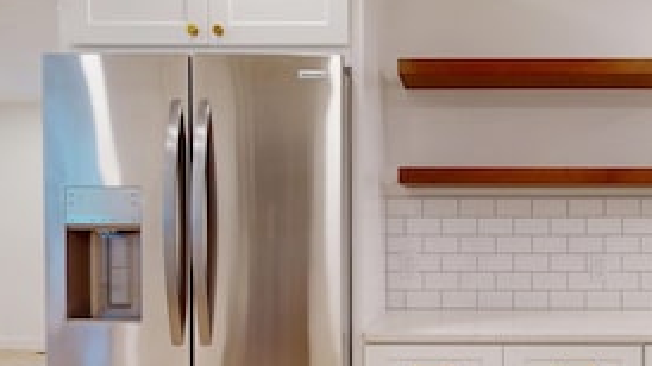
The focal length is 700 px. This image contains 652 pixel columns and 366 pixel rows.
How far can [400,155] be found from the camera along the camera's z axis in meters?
2.85

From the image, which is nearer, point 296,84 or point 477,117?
point 296,84

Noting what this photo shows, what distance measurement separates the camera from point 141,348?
2.19 metres

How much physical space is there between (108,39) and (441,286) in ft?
4.77

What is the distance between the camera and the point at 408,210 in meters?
2.81

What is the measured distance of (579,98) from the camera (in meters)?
2.73

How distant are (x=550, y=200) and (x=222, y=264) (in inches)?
52.5

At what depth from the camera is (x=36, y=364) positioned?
665cm

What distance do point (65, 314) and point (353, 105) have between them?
1.06m

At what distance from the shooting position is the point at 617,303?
8.62ft

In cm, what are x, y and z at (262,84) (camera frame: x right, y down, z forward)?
(-17, -29, 219)

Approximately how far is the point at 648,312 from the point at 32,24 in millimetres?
3837

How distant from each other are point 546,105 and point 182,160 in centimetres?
143

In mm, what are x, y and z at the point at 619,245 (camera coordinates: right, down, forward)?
(1187, 249, 2641)

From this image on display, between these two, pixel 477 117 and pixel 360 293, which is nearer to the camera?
pixel 360 293

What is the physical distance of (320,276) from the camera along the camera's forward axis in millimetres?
2123

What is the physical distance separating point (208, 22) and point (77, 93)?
1.45 ft

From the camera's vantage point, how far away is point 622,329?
2099 mm

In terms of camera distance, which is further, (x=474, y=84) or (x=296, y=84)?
(x=474, y=84)

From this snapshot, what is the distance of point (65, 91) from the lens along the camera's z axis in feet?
7.50

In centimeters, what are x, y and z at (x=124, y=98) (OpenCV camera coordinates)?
(-56, -24, 226)
